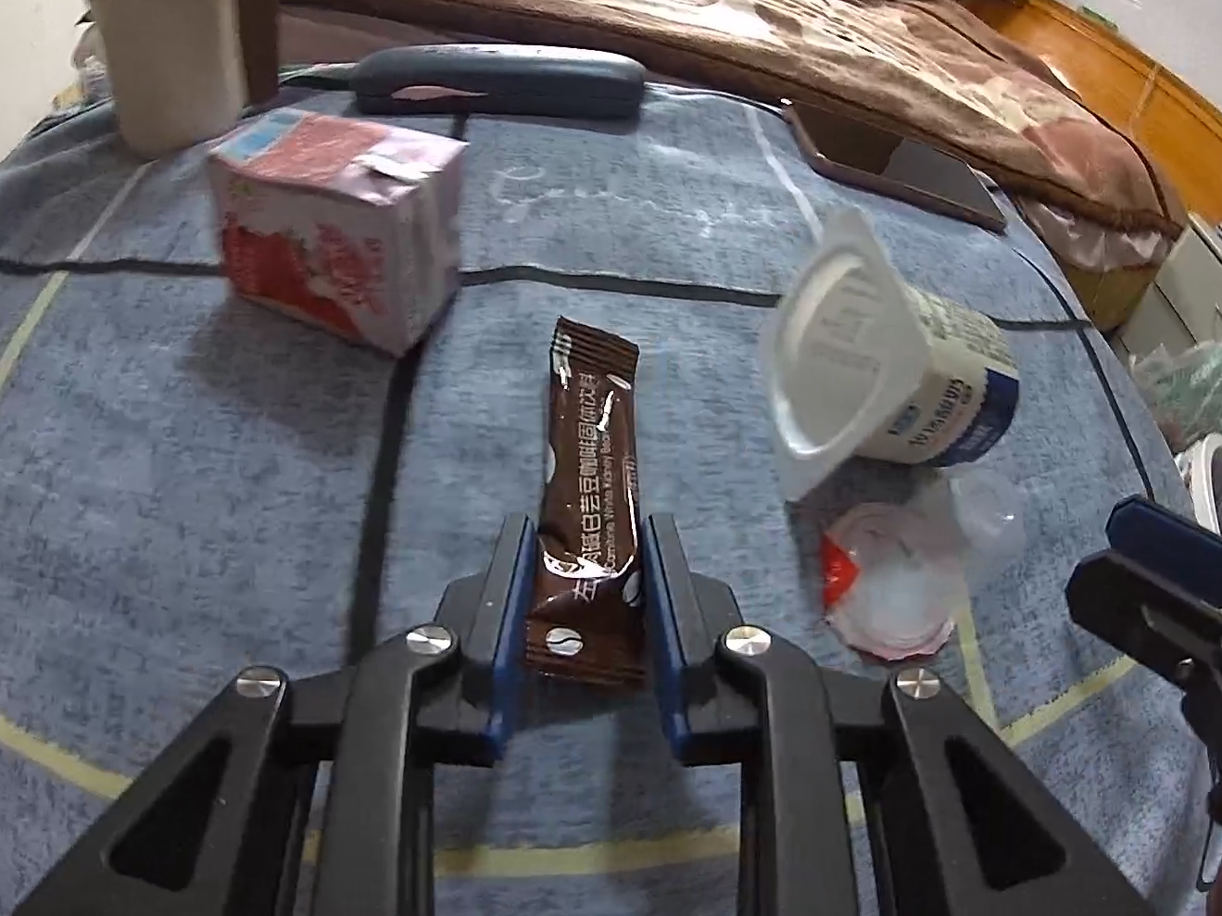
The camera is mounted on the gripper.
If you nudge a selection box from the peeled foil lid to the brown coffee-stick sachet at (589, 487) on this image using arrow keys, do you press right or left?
Left
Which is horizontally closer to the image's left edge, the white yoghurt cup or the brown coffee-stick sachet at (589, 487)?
The brown coffee-stick sachet
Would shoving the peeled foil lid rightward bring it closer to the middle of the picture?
No
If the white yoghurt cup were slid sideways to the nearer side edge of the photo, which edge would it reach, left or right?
Right
